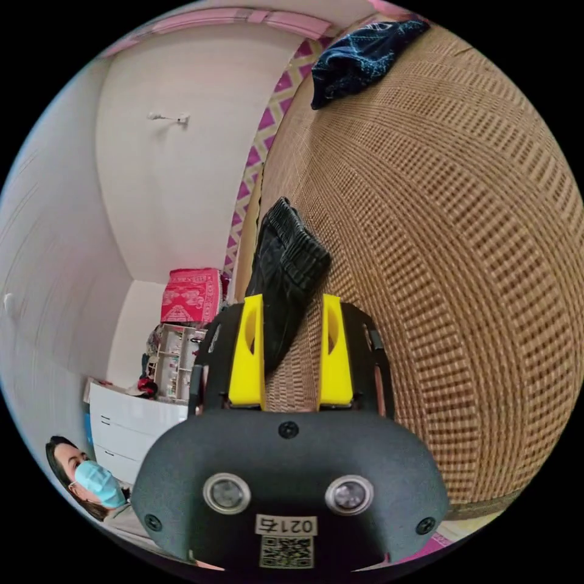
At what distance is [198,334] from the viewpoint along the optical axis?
8.004 feet

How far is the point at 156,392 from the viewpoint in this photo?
172.2 centimetres

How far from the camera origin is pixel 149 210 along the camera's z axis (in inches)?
58.18

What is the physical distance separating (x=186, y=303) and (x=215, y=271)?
688 mm

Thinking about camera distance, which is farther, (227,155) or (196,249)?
(196,249)

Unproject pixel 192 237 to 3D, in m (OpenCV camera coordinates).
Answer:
(-1.354, -0.785, 1.989)

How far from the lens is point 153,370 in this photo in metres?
1.90

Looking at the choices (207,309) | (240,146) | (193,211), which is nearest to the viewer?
(240,146)

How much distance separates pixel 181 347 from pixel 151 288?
1.30 meters

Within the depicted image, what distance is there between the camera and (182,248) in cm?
210.5

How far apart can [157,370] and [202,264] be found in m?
1.78

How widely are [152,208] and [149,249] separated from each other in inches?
29.46

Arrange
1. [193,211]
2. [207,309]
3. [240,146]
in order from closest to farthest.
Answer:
1. [240,146]
2. [193,211]
3. [207,309]

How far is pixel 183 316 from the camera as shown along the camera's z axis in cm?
223.5

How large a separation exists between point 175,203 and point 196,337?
1944 mm

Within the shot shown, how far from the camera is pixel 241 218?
1.84 metres

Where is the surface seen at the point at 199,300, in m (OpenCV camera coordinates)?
(-1.417, 0.055, 2.369)

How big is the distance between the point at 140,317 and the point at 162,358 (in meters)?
0.83

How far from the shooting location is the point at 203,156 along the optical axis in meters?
1.16

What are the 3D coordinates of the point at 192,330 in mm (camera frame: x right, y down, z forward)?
(-1587, 522, 2394)

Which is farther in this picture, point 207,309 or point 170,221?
point 207,309

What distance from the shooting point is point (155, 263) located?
222.2cm
